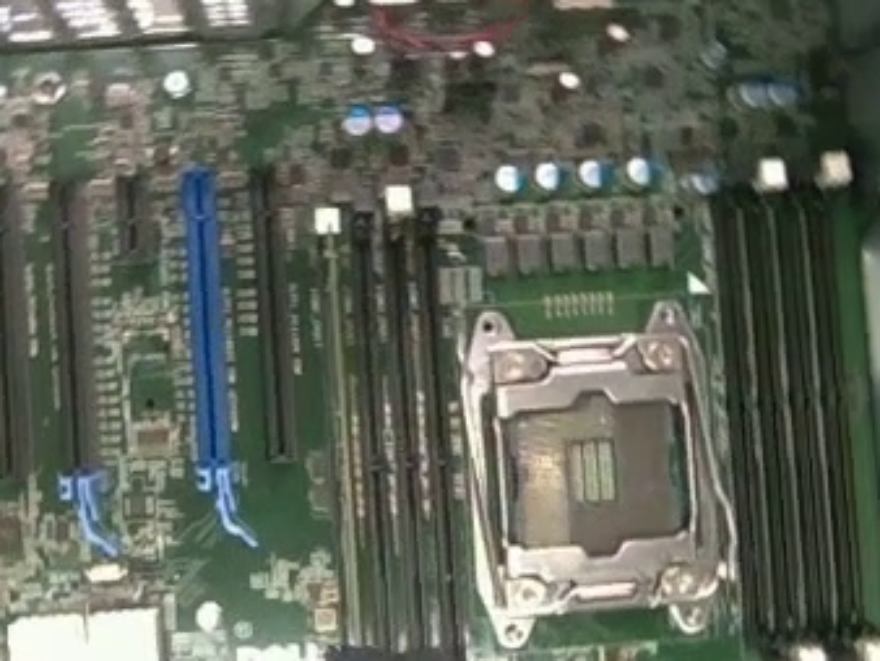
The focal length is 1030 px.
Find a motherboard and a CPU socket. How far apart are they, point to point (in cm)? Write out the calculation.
Motherboard: at (368, 331), depth: about 31.5 cm
CPU socket: at (597, 498), depth: about 31.6 cm
Offset in the image plane: about 8.8 cm
Depth offset = 31.6 - 31.5 = 0.1 cm
Straight-line distance = sqrt(offset in the image plane^2 + depth offset^2) = sqrt(8.8^2 + 0.1^2) = 8.8 cm
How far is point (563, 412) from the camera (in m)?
0.316
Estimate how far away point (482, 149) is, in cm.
32.4
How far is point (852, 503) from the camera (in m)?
0.318
